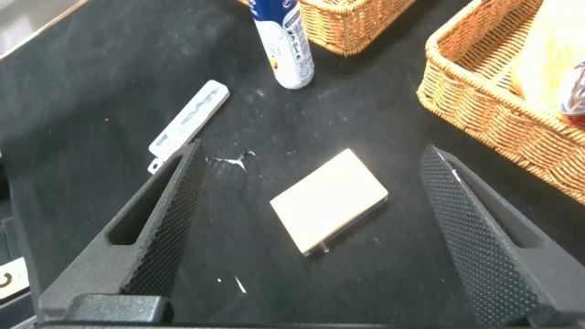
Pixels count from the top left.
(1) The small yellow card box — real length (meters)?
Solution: Approximately 0.095 m.
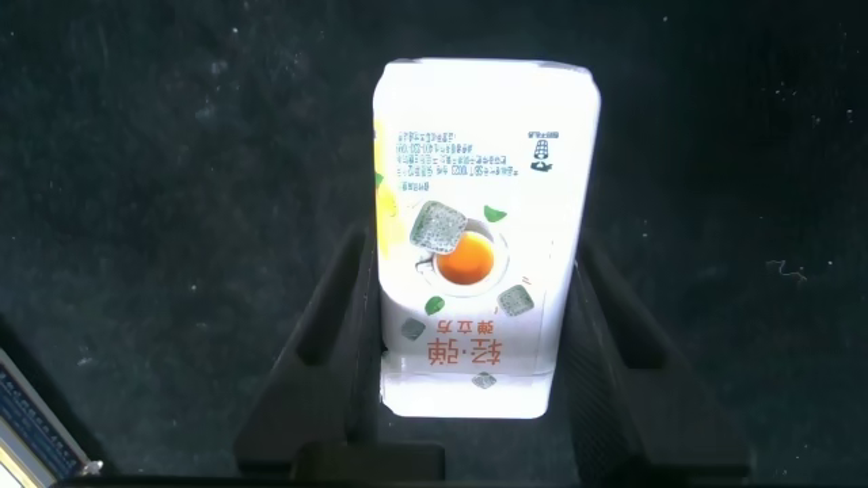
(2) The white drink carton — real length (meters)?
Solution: Approximately 0.090 m.
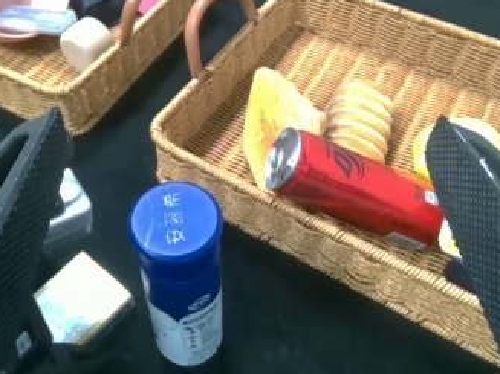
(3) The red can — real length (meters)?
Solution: Approximately 0.149 m.
